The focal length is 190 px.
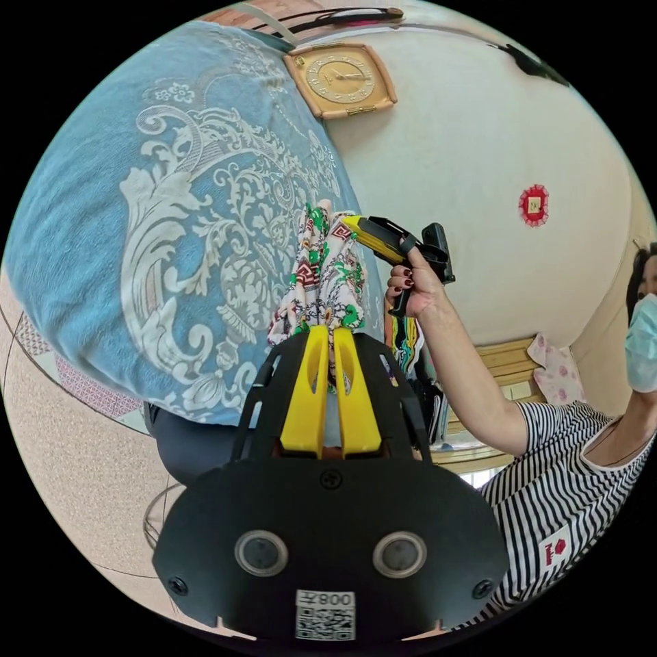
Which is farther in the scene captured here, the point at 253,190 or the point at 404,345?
the point at 404,345

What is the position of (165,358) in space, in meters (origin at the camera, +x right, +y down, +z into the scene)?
(-0.120, 0.018, 0.109)

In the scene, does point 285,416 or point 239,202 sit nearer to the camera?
point 285,416

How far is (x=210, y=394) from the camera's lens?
5.74 inches

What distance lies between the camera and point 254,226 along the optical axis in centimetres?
21.6

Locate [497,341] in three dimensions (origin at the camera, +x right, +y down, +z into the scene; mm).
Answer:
(2165, 103, 1930)

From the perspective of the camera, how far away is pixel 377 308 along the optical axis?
1134mm

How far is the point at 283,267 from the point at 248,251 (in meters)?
0.076

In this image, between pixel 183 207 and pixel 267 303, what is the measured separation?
0.142 m

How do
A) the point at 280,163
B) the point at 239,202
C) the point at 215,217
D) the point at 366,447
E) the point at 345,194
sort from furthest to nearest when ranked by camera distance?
the point at 345,194 → the point at 280,163 → the point at 239,202 → the point at 215,217 → the point at 366,447

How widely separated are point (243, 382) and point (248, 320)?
6.3cm

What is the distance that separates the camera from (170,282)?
0.110 meters

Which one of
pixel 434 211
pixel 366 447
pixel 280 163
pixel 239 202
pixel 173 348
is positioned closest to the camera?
pixel 366 447

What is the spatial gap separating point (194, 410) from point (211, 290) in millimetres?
113

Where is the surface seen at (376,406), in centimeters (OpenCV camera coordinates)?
(1.9, 3.0, 7.4)

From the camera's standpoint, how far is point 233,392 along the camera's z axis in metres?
0.162

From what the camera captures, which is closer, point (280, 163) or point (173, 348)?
point (173, 348)

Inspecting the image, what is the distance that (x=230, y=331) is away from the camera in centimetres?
16.4

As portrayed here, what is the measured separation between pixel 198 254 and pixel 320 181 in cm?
54.1

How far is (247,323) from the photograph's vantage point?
0.614 ft

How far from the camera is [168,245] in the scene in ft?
0.352

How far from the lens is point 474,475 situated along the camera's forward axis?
1.405m

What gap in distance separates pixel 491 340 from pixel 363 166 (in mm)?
2401
